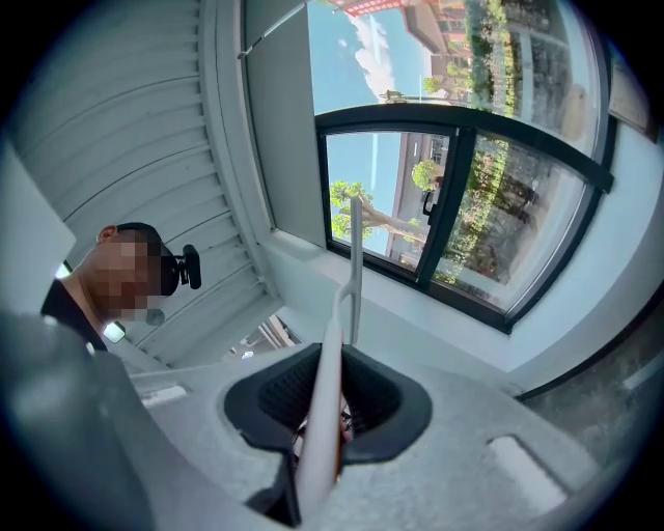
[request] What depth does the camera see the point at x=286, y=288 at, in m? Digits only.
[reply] 1.76
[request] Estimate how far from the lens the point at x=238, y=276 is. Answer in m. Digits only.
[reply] 1.78
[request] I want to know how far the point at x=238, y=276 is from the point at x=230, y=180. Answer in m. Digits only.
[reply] 1.11
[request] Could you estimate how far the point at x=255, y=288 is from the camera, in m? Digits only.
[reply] 2.05
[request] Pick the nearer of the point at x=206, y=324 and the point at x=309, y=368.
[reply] point at x=309, y=368
